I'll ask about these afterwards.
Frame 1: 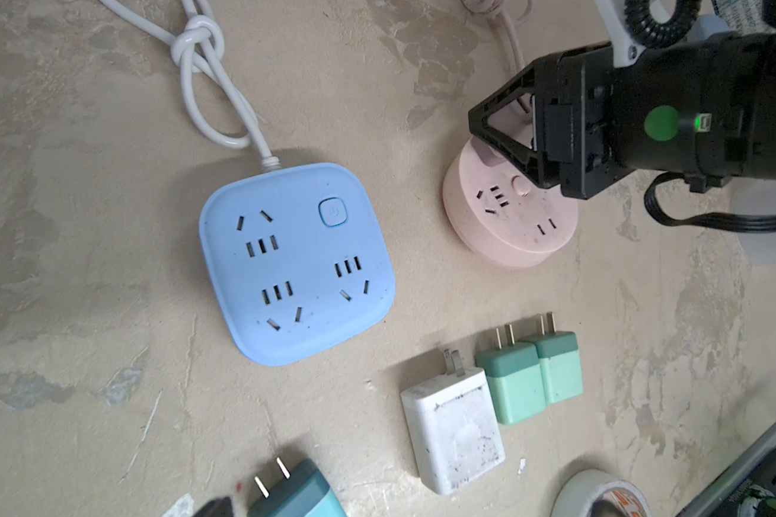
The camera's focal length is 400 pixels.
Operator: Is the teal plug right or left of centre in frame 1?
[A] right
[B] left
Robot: A
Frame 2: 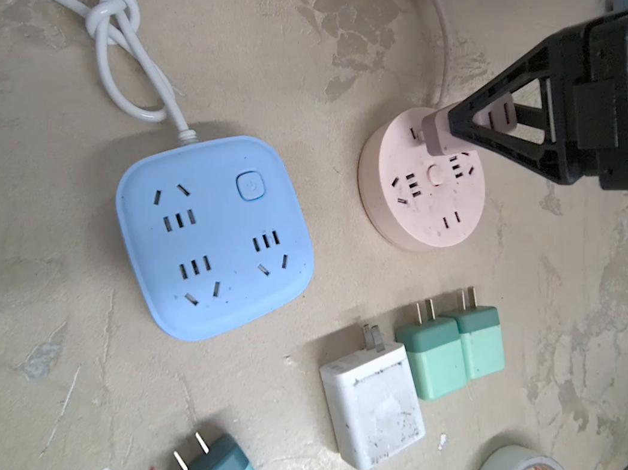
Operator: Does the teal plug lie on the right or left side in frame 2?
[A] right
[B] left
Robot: A
